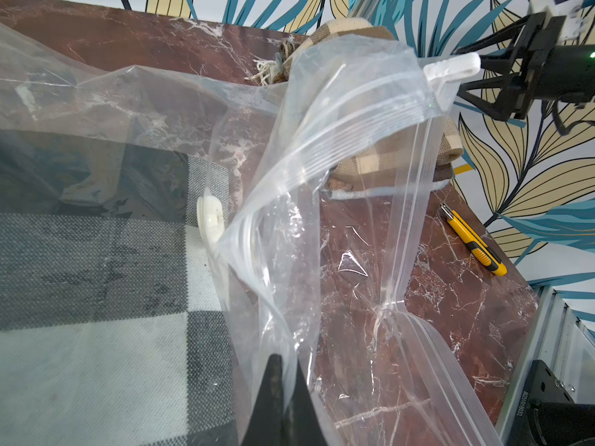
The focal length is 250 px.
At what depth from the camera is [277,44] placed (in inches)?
19.92

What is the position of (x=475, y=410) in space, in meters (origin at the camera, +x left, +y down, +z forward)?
(-0.217, 0.215, 0.321)

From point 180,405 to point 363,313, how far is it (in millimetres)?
215

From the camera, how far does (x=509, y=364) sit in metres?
0.395

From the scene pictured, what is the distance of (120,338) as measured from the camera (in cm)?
17.1

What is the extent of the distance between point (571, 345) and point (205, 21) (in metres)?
0.861

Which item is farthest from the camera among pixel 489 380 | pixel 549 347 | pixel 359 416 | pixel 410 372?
pixel 549 347

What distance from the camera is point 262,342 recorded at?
9.2 cm

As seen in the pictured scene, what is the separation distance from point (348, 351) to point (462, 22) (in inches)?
25.19

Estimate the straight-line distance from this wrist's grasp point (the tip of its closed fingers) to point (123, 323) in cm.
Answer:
14.6

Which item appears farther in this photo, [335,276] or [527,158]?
[527,158]

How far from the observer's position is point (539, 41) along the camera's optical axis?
316mm

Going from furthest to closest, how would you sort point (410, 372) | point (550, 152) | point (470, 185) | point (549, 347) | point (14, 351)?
point (470, 185), point (550, 152), point (549, 347), point (410, 372), point (14, 351)

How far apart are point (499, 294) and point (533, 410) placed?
0.167m

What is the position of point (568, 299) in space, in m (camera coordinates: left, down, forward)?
(-0.561, 0.149, 0.555)

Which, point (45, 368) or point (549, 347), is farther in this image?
point (549, 347)

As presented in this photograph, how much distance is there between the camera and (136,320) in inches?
7.00

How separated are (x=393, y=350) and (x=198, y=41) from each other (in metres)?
0.511

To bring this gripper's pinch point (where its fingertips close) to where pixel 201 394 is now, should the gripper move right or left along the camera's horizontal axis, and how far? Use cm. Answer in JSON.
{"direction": "left", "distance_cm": 6.4}

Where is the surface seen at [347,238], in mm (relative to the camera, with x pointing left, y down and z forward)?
(-68, 21, 351)

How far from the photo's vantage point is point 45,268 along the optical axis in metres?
0.165

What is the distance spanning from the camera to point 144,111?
29.0 cm

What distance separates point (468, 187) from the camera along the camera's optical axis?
620 millimetres

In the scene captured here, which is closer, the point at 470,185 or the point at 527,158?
the point at 527,158

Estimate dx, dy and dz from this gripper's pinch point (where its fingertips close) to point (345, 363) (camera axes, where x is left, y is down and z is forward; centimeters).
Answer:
(-5.7, 9.0, 17.6)

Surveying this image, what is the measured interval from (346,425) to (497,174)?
57.7 centimetres

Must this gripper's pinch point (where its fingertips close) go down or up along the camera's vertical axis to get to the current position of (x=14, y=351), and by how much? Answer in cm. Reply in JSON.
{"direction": "down", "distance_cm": 2.5}
